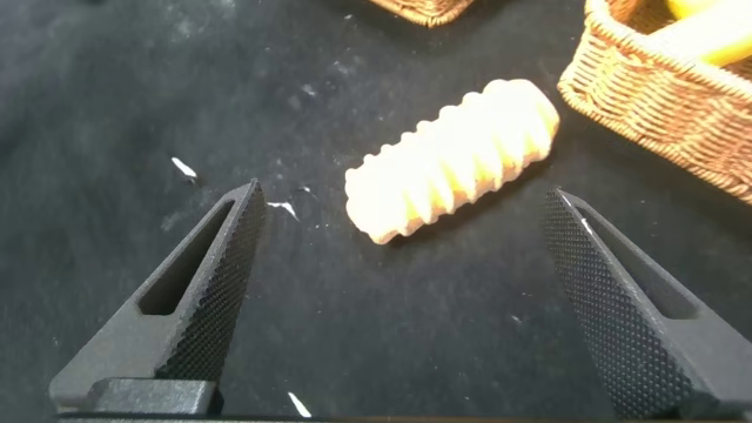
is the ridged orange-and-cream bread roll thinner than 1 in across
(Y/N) N
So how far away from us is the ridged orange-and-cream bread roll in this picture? The ridged orange-and-cream bread roll lies at roughly 9.1 in from the camera.
